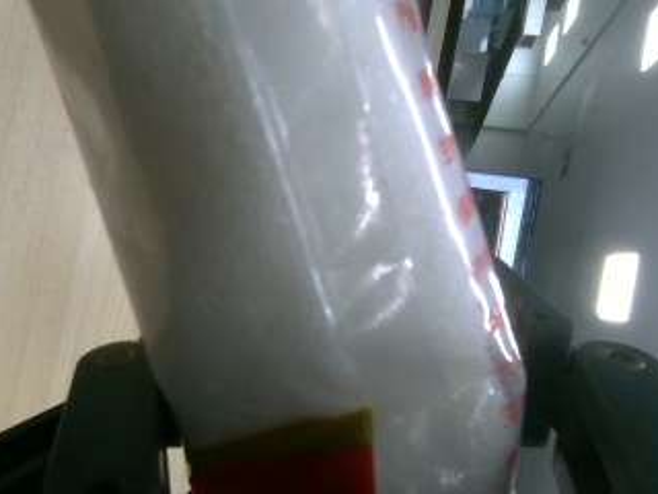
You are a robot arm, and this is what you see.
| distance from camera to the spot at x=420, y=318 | 0.063 m. |
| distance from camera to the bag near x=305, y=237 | 0.058 m. |
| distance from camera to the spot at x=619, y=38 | 2.967 m. |
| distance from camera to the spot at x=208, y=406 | 0.062 m. |
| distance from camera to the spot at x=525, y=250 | 3.616 m. |
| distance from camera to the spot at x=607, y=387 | 0.066 m. |
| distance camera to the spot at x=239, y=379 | 0.060 m. |
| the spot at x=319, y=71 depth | 0.056 m. |
